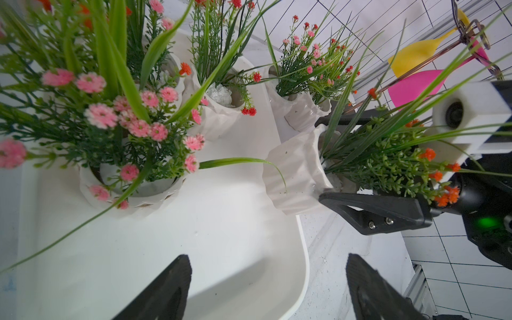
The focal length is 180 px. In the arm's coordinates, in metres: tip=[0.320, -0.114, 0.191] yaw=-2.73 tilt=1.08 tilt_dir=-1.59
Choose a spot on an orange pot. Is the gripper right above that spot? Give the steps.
Orange pot: pixel (296, 171)
Going straight down, the gripper lands at: (178, 258)
Error right in the image: about 0.066 m
Error up in the image: about 0.075 m
Image right, in the arm's axes = (cos(yaw), sin(yaw)) = (cos(-2.73), sin(-2.73)) = (-0.916, -0.400)
Image up, in the arm's axes = (-sin(yaw), cos(yaw)) = (0.400, -0.916)
Move = error right * image right + error up * image up = 0.066 * (-0.916, -0.400) + 0.075 * (0.400, -0.916) = (-0.030, -0.095) m
New position = tip + move = (0.320, -0.114) + (-0.030, -0.095) = (0.290, -0.209) m
Length of the move = sqrt((-0.030)^2 + (-0.095)^2) = 0.100 m
Lined up (within 0.02 m)? 0.100 >= 0.02, so no
